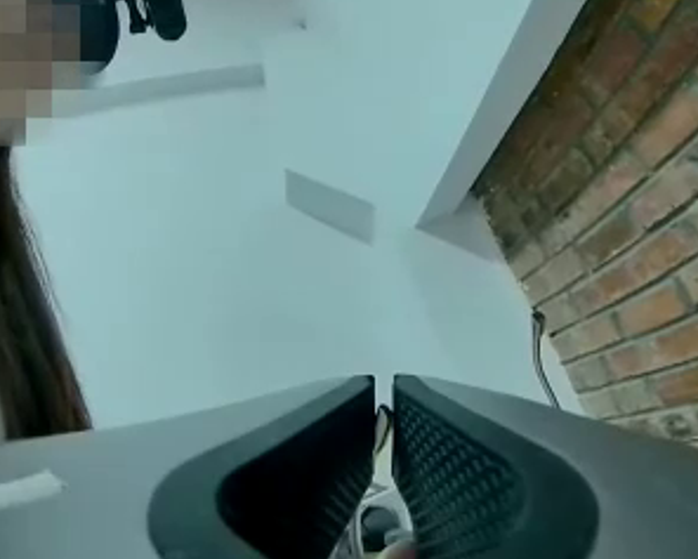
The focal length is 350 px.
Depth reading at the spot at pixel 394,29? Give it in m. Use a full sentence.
The z-distance from the camera to the spot at pixel 394,29 is 0.530 metres.
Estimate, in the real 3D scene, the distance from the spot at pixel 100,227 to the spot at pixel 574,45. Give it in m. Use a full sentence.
As the crow flies, the spot at pixel 100,227 to the spot at pixel 574,45 is 1.013 metres.
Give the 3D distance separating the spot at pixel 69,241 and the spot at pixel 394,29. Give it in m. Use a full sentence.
The segment joining the spot at pixel 69,241 and the spot at pixel 394,29 has a length of 0.853 metres.
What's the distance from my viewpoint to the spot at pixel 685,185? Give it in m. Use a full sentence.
The spot at pixel 685,185 lies at roughly 0.298 metres from the camera.
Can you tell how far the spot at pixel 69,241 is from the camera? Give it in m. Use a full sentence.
The spot at pixel 69,241 has a depth from the camera of 0.740 metres.
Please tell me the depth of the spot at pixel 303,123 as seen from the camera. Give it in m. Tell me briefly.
The depth of the spot at pixel 303,123 is 0.840 metres.
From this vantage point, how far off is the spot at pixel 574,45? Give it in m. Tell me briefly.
The spot at pixel 574,45 sits 0.370 metres from the camera.
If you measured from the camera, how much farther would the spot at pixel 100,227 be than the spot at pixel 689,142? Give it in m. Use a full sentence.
From the camera, the spot at pixel 100,227 is more distant than the spot at pixel 689,142 by 0.487 metres.
